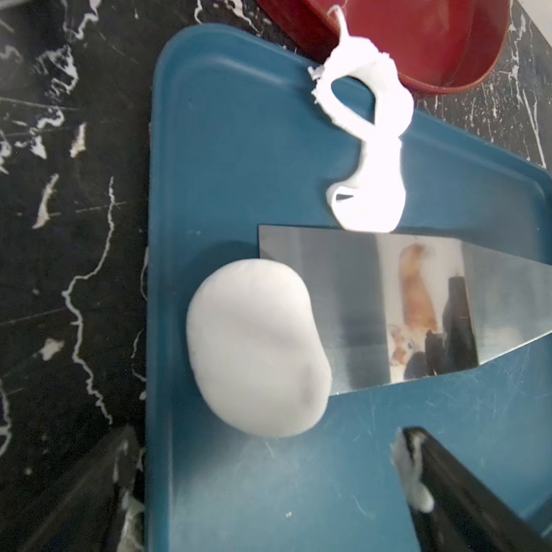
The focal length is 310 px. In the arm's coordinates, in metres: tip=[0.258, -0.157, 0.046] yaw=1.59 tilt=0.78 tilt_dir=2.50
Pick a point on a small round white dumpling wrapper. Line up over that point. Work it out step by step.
Small round white dumpling wrapper: at (260, 365)
Spot straight below the gripper: (238, 420)
Error right in the image ≈ 0.008 m
Error up in the image ≈ 0.018 m
Image right, in the arm's axes = (cos(yaw), sin(yaw)) = (cos(1.59), sin(1.59)) = (-0.019, 1.000)
Image up, in the arm's axes = (-sin(yaw), cos(yaw)) = (-1.000, -0.019)
Move = error right × image right + error up × image up = 0.008 × (-0.019, 1.000) + 0.018 × (-1.000, -0.019) = (-0.018, 0.008) m
New position = tip + move = (0.258, -0.157) + (-0.018, 0.008) = (0.240, -0.149) m
Distance to move = √((-0.018)² + 0.008²) = 0.01970 m
Lined up to begin with (within 0.02 m)? 0.01970 < 0.02, so yes
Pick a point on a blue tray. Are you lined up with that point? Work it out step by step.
Blue tray: at (250, 154)
Spot straight below the gripper: (238, 420)
Error right in the image ≈ 0.010 m
Error up in the image ≈ 0.105 m
Image right, in the arm's axes = (cos(yaw), sin(yaw)) = (cos(1.59), sin(1.59)) = (-0.019, 1.000)
Image up, in the arm's axes = (-sin(yaw), cos(yaw)) = (-1.000, -0.019)
Move = error right × image right + error up × image up = 0.010 × (-0.019, 1.000) + 0.105 × (-1.000, -0.019) = (-0.105, 0.008) m
New position = tip + move = (0.258, -0.157) + (-0.105, 0.008) = (0.153, -0.149) m
Distance to move = √((-0.105)² + 0.008²) = 0.105 m
Lined up (within 0.02 m)? 0.105 ≥ 0.02, so no
